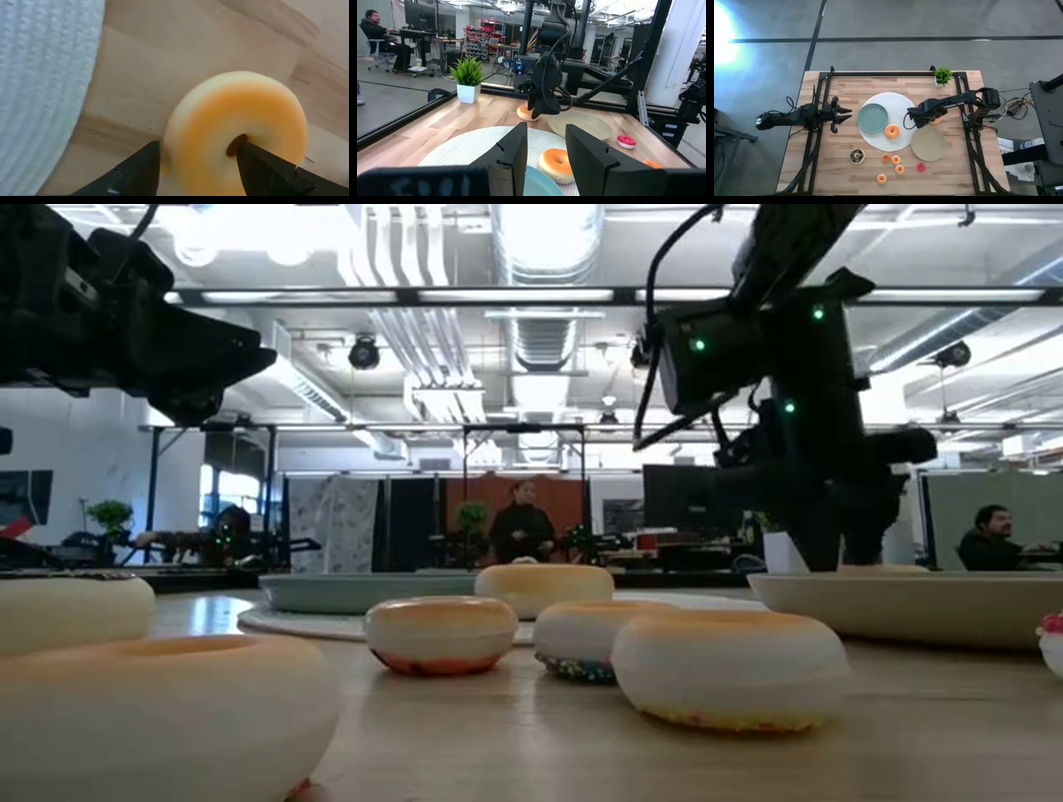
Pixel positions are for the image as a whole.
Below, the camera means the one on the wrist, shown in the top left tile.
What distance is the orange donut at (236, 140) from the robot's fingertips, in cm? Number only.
1.8

